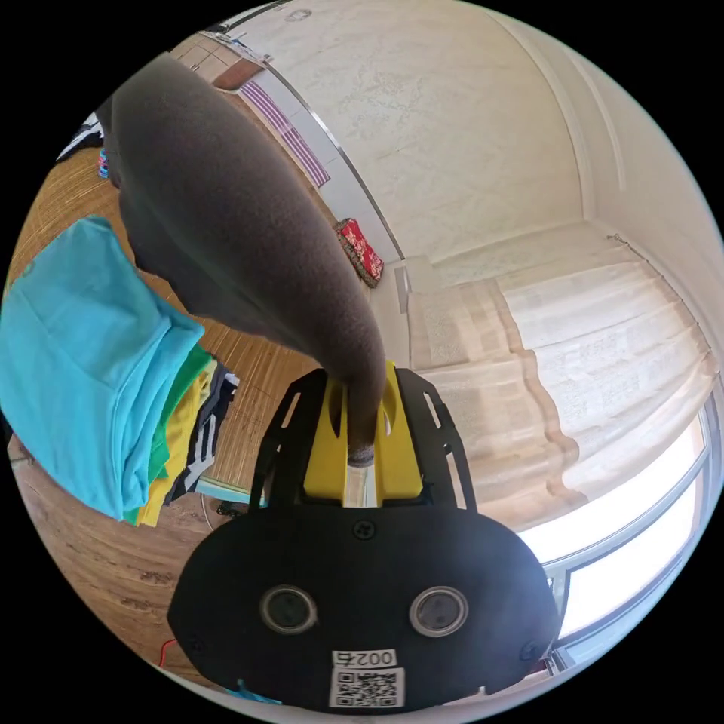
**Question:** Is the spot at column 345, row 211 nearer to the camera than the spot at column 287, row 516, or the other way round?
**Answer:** the spot at column 287, row 516

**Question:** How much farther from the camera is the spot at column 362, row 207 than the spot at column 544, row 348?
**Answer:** about 0.70 metres

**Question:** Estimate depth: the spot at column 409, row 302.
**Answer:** about 1.52 metres

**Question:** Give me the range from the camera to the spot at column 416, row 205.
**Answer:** about 1.55 metres

